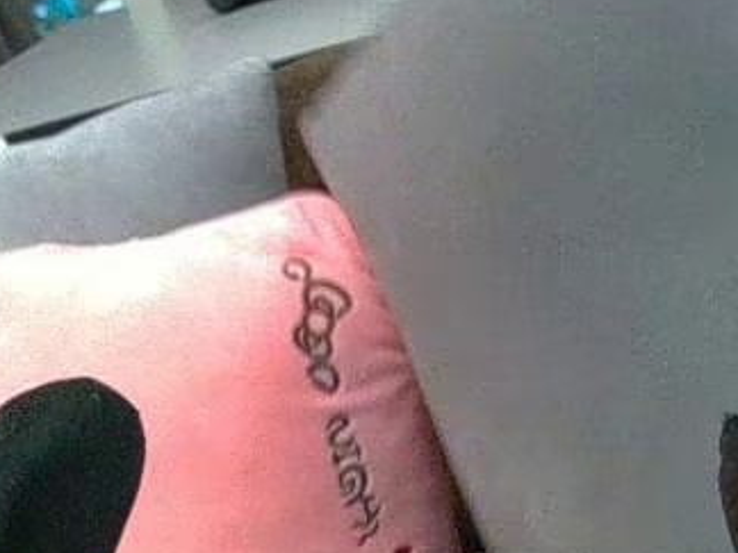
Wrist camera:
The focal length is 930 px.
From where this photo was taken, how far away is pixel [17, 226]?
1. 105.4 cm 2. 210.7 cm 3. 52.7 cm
3.
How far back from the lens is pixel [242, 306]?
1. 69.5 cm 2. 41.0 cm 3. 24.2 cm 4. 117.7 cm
2.
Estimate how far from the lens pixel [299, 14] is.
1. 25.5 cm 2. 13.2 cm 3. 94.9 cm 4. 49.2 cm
3.
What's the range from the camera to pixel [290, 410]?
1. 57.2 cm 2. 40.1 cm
2.
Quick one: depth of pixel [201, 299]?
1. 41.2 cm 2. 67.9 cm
1.
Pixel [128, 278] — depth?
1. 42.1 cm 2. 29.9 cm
1.
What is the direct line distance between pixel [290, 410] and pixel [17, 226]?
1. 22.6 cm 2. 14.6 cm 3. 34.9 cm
1.
